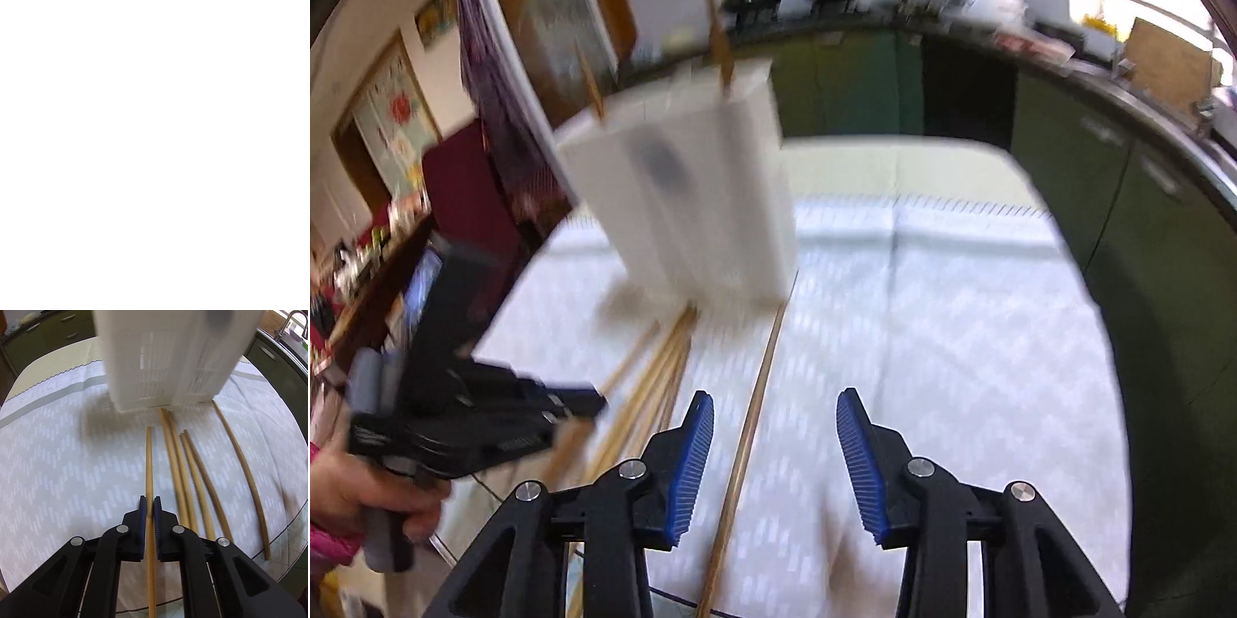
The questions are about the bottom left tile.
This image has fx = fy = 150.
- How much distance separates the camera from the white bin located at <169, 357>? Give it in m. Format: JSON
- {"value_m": 0.097}
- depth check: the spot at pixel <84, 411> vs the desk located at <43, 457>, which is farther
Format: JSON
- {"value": "spot at pixel <84, 411>"}
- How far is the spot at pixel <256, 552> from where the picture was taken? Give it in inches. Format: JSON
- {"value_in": 4.7}
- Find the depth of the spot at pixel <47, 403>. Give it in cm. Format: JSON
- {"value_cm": 15.7}
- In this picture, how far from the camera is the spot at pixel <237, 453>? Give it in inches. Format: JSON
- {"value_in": 6.2}
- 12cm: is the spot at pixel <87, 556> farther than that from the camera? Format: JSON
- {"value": false}
